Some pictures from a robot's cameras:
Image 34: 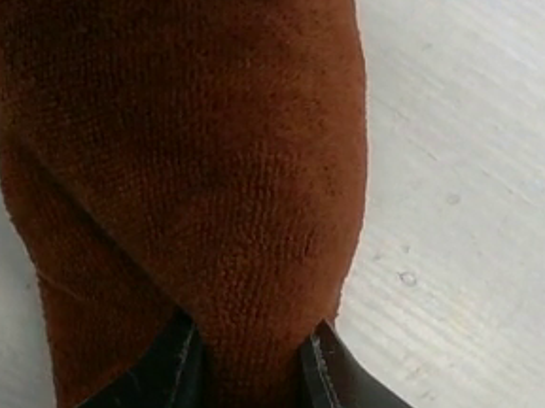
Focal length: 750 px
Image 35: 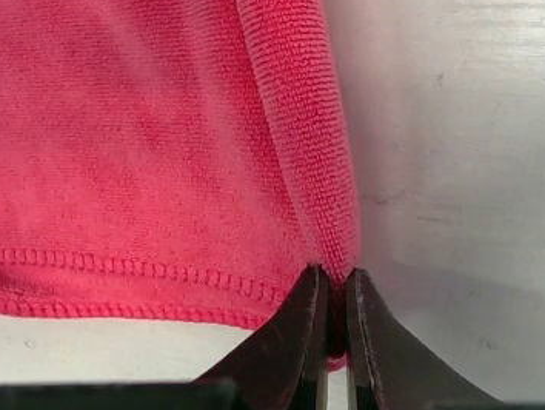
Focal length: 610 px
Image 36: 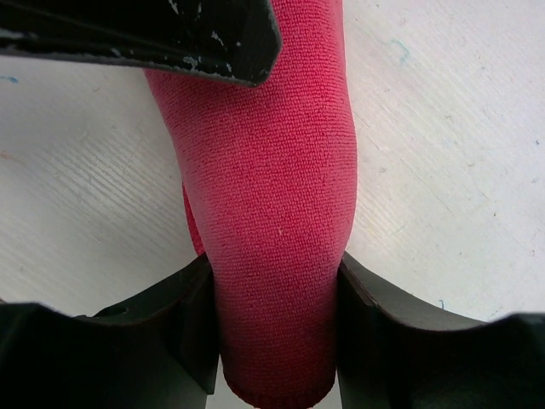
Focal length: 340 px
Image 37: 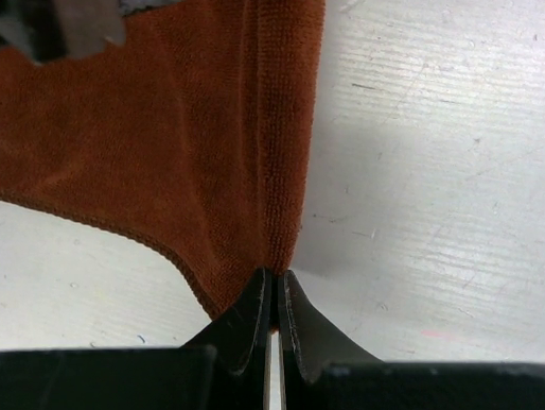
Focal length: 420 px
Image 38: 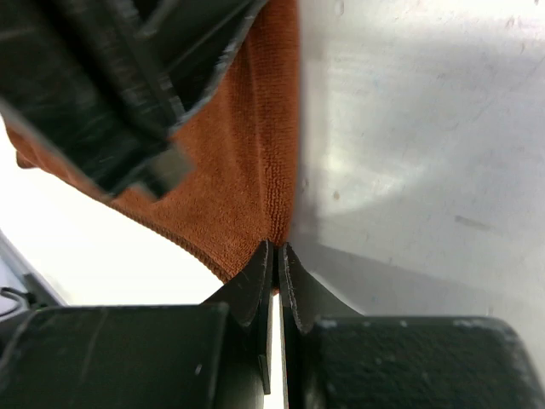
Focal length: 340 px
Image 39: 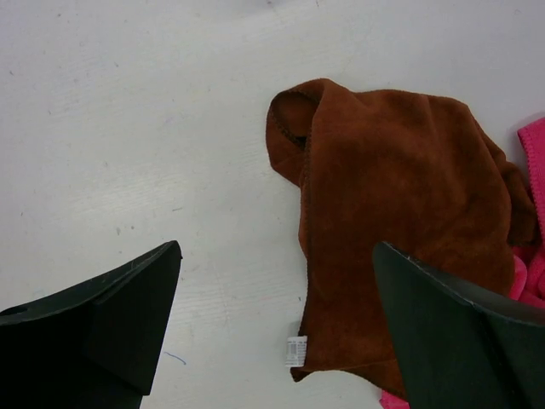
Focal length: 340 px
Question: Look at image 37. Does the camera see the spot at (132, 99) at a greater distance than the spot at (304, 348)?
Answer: Yes

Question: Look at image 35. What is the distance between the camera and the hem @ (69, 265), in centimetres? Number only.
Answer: 19.9

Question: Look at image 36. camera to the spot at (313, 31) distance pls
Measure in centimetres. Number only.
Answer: 10.3

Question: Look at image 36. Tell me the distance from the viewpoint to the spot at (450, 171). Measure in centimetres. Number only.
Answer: 18.4

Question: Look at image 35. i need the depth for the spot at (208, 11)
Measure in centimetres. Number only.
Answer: 16.1

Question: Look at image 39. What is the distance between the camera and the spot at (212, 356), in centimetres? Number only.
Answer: 32.0

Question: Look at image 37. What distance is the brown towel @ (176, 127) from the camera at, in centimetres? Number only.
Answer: 18.8

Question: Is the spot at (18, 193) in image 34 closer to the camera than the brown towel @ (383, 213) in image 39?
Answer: Yes

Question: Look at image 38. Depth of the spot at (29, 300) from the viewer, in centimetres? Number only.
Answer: 48.1

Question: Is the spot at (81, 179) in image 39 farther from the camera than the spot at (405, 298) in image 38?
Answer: Yes

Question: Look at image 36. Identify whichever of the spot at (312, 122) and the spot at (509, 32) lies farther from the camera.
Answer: spot at (509, 32)

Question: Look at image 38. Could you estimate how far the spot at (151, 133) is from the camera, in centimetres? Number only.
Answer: 6.1

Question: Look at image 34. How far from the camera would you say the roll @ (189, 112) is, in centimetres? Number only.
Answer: 13.7

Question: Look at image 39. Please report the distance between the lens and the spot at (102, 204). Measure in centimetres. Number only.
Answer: 32.0

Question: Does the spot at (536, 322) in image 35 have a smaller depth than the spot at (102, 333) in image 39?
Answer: No

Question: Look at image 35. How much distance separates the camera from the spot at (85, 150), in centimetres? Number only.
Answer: 19.1

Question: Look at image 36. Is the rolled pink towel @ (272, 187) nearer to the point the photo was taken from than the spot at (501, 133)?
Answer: Yes

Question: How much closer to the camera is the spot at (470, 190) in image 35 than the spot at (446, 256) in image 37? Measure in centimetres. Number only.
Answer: 3.4

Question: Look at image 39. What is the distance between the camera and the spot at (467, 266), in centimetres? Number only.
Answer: 25.6

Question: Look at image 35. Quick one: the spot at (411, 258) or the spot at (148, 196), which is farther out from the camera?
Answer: spot at (148, 196)

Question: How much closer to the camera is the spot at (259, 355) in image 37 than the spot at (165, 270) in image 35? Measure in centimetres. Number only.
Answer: 10.8

